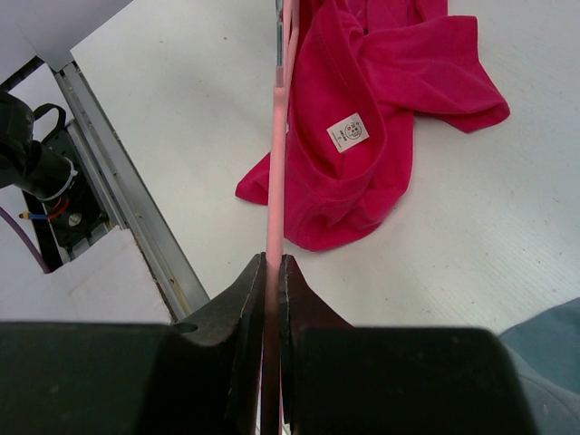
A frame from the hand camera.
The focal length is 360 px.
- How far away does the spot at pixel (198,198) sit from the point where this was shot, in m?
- Roughly 0.413 metres.
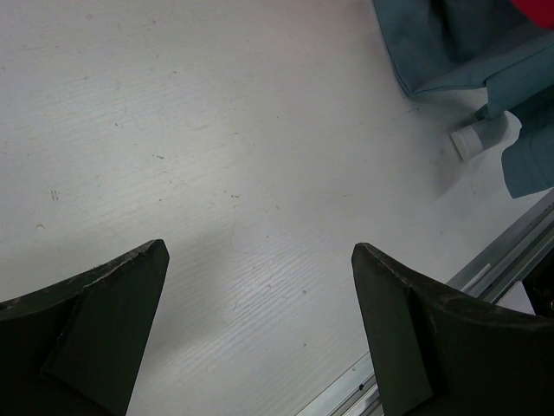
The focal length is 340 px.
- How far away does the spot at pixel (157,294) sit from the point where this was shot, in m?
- Roughly 0.142 metres.
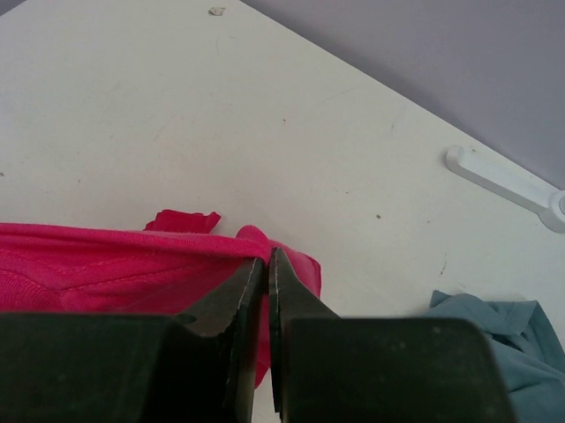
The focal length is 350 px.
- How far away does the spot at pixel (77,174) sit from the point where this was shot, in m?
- Roughly 0.485 metres.
